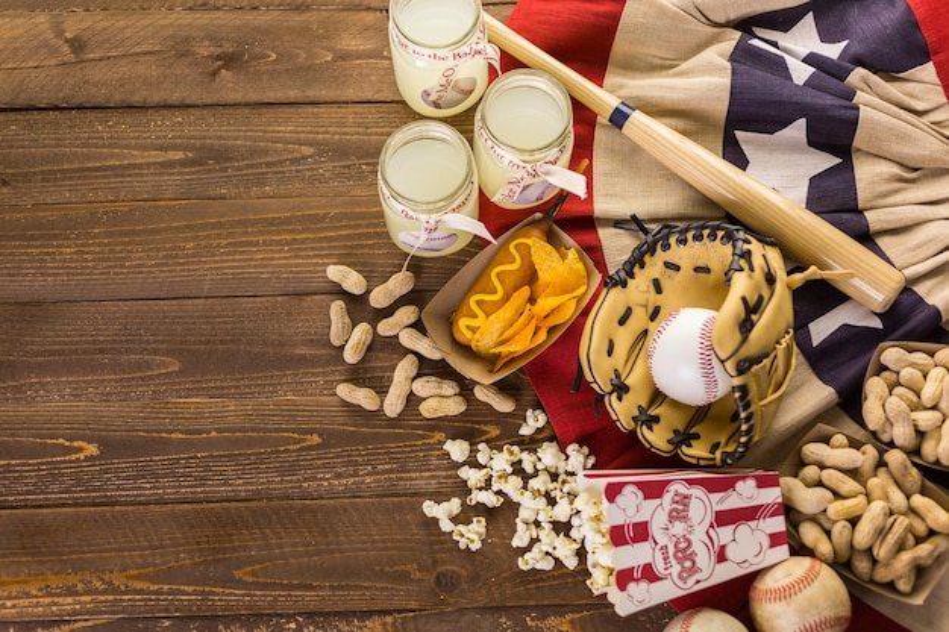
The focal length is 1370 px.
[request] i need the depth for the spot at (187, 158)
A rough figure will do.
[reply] 1201 millimeters.
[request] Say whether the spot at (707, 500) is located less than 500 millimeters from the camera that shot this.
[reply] Nope.
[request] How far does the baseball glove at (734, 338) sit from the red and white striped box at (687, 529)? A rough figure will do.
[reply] 162 millimeters.
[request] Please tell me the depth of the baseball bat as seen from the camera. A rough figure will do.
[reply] 1133 millimeters.
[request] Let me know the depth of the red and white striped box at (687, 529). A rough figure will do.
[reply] 1058 millimeters.
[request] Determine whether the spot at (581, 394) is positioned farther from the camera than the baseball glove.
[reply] Yep.
